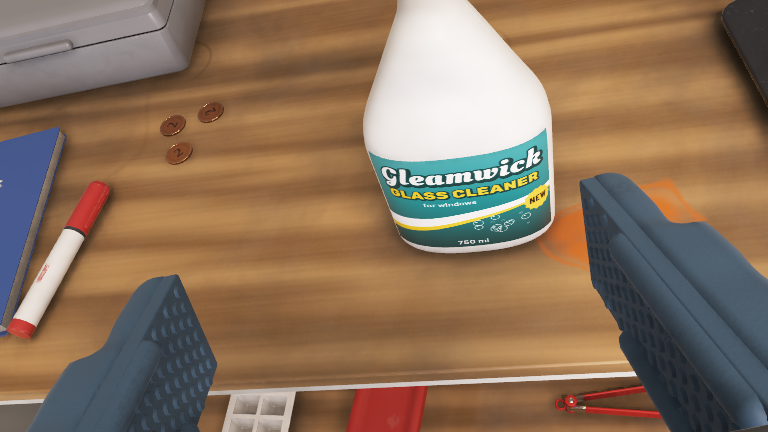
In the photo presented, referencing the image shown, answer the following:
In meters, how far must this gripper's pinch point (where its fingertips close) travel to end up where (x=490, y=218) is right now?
0.240

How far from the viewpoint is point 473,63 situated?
0.991ft

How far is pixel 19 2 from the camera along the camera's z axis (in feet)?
1.970

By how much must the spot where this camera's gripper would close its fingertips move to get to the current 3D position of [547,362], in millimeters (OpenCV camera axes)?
(94, 70, 214)

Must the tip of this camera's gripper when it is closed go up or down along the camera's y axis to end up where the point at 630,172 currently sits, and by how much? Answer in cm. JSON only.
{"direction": "up", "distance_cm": 4.4}

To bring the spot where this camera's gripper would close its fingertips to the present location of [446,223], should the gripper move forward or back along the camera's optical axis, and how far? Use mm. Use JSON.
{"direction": "forward", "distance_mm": 238}

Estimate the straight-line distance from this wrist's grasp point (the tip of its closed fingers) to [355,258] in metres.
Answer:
0.289

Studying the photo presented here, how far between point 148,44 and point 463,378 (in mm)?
417

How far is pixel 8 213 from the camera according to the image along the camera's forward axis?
0.537 metres

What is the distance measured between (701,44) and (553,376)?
10.88 inches

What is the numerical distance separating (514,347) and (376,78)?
17.6 centimetres

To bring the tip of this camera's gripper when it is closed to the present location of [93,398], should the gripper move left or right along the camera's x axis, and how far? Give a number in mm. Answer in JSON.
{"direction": "left", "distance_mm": 52}

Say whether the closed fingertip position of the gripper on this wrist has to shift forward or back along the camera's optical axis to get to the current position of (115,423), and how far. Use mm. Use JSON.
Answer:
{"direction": "back", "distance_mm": 47}

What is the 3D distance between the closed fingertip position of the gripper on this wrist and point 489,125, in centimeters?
19.1

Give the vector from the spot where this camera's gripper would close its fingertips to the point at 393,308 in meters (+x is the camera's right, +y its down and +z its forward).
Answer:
(0.005, 0.045, 0.258)

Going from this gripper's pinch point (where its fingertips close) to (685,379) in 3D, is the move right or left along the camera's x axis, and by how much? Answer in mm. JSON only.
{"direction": "right", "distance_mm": 47}

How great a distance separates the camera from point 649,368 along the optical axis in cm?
11.7

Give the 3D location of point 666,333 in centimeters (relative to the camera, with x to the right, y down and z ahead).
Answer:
(4.6, 1.9, 10.5)

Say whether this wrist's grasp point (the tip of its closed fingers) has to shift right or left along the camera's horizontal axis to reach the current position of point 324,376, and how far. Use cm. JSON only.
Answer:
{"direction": "left", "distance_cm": 3.8}

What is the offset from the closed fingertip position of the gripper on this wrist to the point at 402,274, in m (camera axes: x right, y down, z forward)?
(0.012, 0.024, 0.271)
